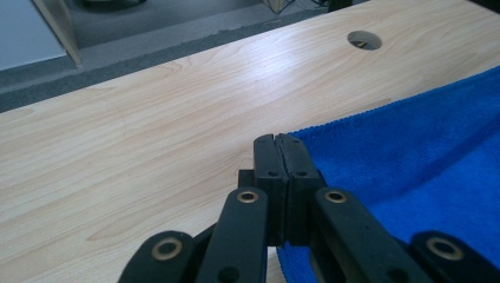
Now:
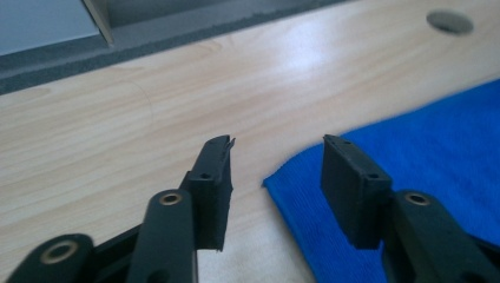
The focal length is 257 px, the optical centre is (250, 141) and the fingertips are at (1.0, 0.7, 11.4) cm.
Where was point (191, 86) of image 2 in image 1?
[157, 101]
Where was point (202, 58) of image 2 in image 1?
[165, 77]
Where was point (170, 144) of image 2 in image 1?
[141, 147]
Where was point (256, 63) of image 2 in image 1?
[210, 79]
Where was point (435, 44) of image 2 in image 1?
[353, 57]
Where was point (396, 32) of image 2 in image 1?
[323, 48]
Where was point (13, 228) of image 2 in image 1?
[12, 222]
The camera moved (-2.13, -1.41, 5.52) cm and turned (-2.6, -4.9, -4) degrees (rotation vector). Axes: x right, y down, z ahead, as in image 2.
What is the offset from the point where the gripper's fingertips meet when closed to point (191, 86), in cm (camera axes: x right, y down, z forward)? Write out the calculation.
Same point in image 1: (157, 101)
Lens distortion: small
Corrected for the turn = (157, 101) rotated by (2.6, 4.9, 4) degrees = (184, 85)
Parallax in x = 184 - 191 = -7 px, too small to triangulate
Estimated depth: about 23.7 cm
Right of the camera = (x - centre x) * depth / focal length = (191 - 250) * 23.7 / 257 = -5.4 cm
Down from the camera = (y - centre y) * depth / focal length = (86 - 141) * 23.7 / 257 = -5.1 cm
From the fingertips = (right, down, depth) - fingertips = (-5.4, -5.1, 23.7) - (1.0, 0.7, 11.4) = (-6.4, -5.8, 12.3) cm
Would the fingertips close on that exact spot? no
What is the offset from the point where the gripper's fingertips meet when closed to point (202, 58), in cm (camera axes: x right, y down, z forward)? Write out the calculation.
Same point in image 1: (165, 77)
Lens distortion: small
Corrected for the turn = (165, 77) rotated by (2.6, 4.9, 4) degrees = (193, 61)
Parallax in x = 193 - 202 = -9 px, too small to triangulate
Estimated depth: about 25.8 cm
Right of the camera = (x - centre x) * depth / focal length = (202 - 250) * 25.8 / 257 = -4.8 cm
Down from the camera = (y - centre y) * depth / focal length = (58 - 141) * 25.8 / 257 = -8.3 cm
From the fingertips = (right, down, depth) - fingertips = (-4.8, -8.3, 25.8) - (1.0, 0.7, 11.4) = (-5.8, -9.0, 14.4) cm
Would the fingertips close on that exact spot? no
